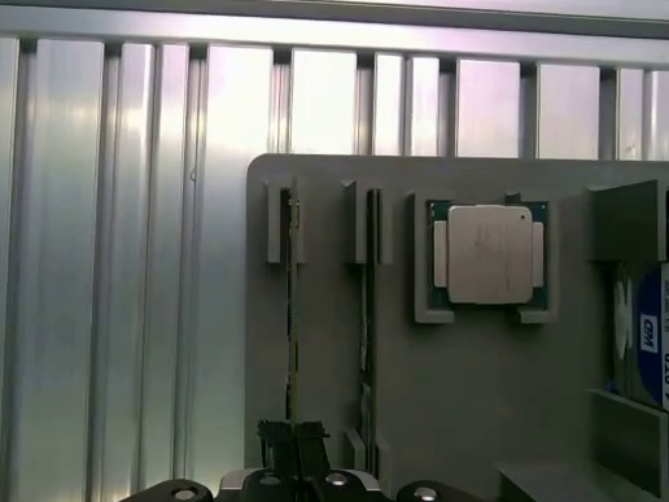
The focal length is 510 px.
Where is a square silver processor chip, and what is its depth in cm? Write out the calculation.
Pixel: (489, 270)
Opposite edges: (490, 205), (490, 304)
Apparent size = 304 − 205 = 99 px
True size ≈ 4.3 cm
Distance from the camera = focal length × true size ÷ apparent size = 510 × 4.3 ÷ 99 = 22.2 cm
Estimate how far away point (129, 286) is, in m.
0.24
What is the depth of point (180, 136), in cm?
23.9
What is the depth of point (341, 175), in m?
0.23
